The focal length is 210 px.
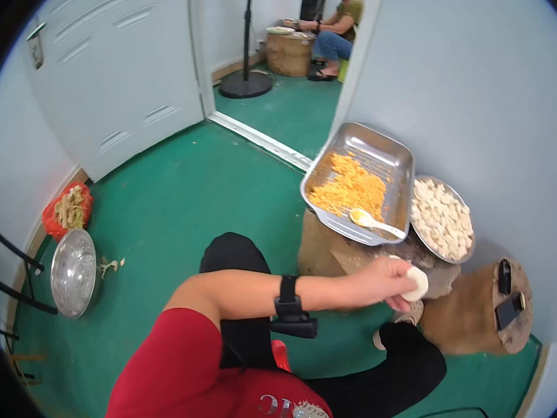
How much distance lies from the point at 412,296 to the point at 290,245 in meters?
0.63

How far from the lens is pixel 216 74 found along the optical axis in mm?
1492

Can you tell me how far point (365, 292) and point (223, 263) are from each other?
0.23m

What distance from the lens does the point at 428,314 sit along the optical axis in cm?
62.3

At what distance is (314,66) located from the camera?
1.95 meters

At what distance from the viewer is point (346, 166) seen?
0.53 metres

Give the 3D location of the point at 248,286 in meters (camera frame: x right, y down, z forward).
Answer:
(-0.042, 0.104, 0.273)

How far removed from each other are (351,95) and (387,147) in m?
0.19

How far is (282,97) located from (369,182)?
1281mm

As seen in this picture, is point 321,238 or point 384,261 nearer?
point 384,261

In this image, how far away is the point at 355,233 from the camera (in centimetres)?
37.8

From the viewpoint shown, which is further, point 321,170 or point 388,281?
point 321,170

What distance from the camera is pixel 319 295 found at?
0.25 m

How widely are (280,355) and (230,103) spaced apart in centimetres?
155.0

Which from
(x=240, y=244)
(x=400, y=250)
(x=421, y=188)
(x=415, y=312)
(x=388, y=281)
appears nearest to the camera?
(x=388, y=281)

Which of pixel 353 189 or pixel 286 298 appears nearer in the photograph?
pixel 286 298

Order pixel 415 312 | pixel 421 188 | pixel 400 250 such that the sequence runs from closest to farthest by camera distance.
pixel 400 250
pixel 421 188
pixel 415 312

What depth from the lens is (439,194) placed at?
1.596 ft

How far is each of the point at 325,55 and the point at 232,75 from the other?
0.85 m

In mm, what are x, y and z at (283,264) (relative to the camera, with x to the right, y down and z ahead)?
(17, 216, 819)

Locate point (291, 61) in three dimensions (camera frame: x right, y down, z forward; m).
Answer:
(0.086, -1.322, 1.588)

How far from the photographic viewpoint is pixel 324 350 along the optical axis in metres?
0.68

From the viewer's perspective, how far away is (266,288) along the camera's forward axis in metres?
0.27
